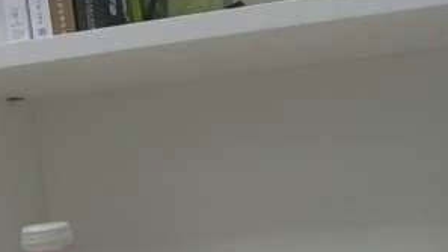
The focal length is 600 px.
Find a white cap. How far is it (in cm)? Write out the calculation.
Location: (55, 234)
Edge pixels: (21, 236), (73, 236)
Apparent span = 73 - 21 = 52 px
Actual span ~ 4.1 cm
Depth = focal length * actual span / apparent span = 600 * 4.1 / 52 = 47.3 cm
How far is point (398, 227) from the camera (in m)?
0.639
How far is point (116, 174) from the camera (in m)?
0.683
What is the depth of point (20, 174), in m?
0.646
